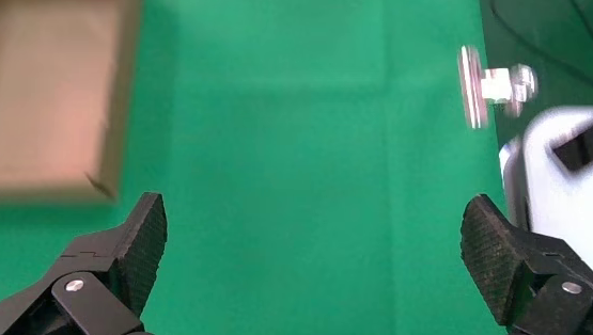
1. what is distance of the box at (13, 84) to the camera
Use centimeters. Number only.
45.8
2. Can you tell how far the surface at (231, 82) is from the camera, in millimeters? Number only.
461
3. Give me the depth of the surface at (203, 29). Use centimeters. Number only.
48.4
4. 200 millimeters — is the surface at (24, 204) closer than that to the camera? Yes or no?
no
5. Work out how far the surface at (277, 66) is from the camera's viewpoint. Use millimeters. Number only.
468
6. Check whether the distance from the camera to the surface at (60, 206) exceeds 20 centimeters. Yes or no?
yes
